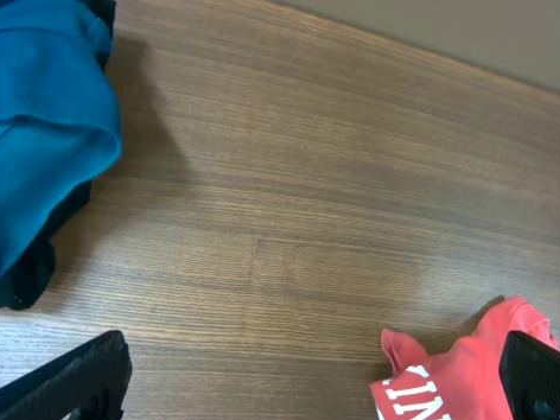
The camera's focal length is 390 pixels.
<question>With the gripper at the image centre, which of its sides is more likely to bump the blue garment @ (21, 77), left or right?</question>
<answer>Left</answer>
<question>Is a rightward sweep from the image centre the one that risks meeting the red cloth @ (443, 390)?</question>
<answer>Yes</answer>
